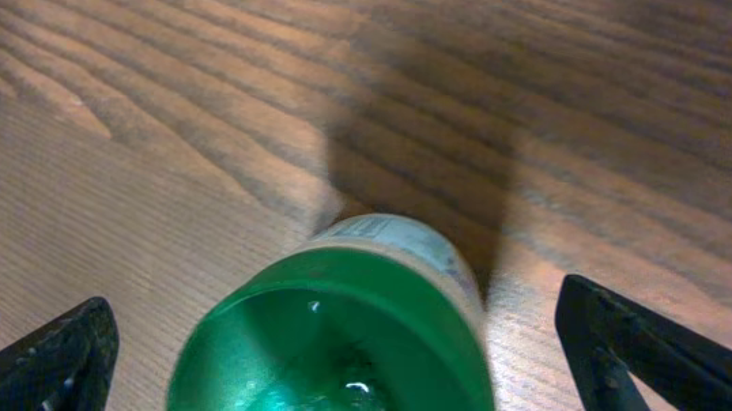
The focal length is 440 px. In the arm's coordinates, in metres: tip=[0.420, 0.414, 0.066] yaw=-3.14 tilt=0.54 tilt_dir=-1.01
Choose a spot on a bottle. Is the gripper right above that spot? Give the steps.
Bottle: at (344, 334)
Spot straight below the gripper: (323, 326)
Gap right in the image ≈ 0.009 m
Gap up in the image ≈ 0.005 m
Image right, in the arm's axes = (cos(yaw), sin(yaw)) = (cos(-3.14), sin(-3.14)) = (-1.000, -0.002)
Image up, in the arm's axes = (-sin(yaw), cos(yaw)) = (0.002, -1.000)
Move = gap right × image right + gap up × image up = 0.009 × (-1.000, -0.002) + 0.005 × (0.002, -1.000) = (-0.009, -0.005) m
Target = tip + move = (0.420, 0.414) + (-0.009, -0.005) = (0.411, 0.409) m
Distance to move = √((-0.009)² + (-0.005)²) = 0.010 m
Lined up (within 0.02 m)? 0.010 < 0.02, so yes
